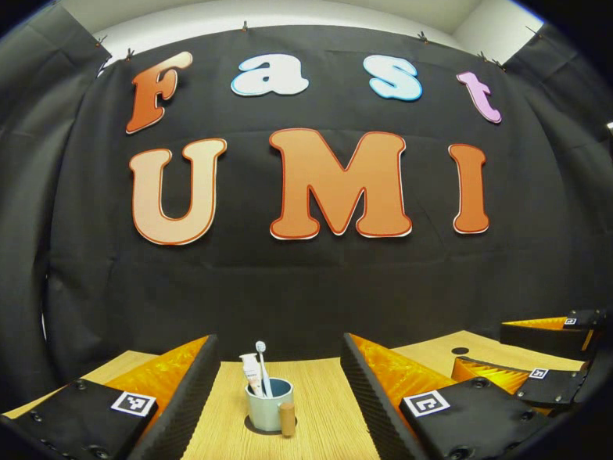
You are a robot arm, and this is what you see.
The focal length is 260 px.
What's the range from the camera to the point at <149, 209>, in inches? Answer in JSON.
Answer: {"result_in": 24.5}
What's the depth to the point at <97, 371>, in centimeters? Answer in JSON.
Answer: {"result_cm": 40.8}
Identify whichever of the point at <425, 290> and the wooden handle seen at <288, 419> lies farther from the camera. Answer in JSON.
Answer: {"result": "point at <425, 290>"}
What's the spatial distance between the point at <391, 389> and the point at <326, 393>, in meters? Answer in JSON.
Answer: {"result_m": 0.548}
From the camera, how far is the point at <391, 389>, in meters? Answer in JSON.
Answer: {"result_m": 0.081}
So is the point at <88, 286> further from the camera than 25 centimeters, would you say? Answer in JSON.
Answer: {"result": true}
